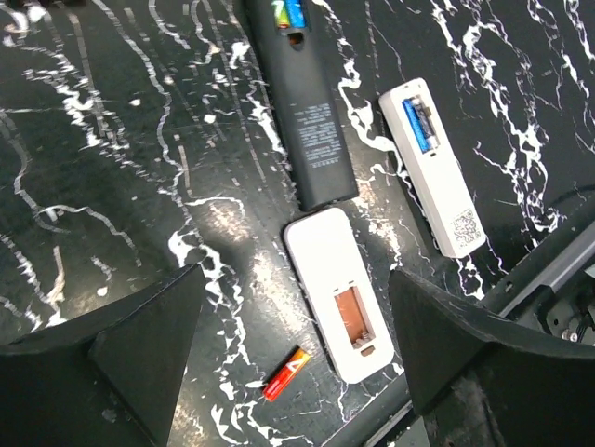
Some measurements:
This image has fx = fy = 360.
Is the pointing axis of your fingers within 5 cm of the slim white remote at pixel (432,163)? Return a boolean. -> false
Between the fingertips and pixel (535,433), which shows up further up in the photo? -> In the photo, the fingertips appear further up.
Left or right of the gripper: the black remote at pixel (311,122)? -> Right.
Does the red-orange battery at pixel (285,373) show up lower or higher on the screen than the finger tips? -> In the camera image, the red-orange battery at pixel (285,373) appears lower than the finger tips.
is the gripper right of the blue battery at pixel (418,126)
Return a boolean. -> false
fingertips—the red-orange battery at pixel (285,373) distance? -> I estimate 15 cm.
